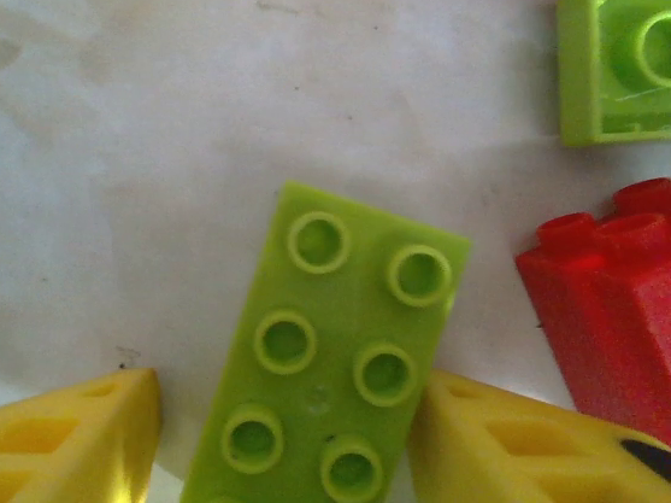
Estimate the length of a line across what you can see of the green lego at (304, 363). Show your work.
Physical span ≈ 3.0 cm
Opposite edges: (233, 340), (418, 401)
Span in pixels = √((418 − 233)² + (401 − 340)²) = 195 px
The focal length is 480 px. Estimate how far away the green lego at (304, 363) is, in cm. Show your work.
Distance from the camera = focal length × physical span ÷ span in pixels = 480 × 3.0 ÷ 195 = 7.4 cm
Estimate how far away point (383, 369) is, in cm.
7.3
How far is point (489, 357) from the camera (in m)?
0.094
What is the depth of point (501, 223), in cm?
9.4
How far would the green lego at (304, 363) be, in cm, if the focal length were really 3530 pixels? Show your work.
Distance from the camera = focal length × physical span ÷ span in pixels = 3530 × 3.0 ÷ 195 = 54.3 cm
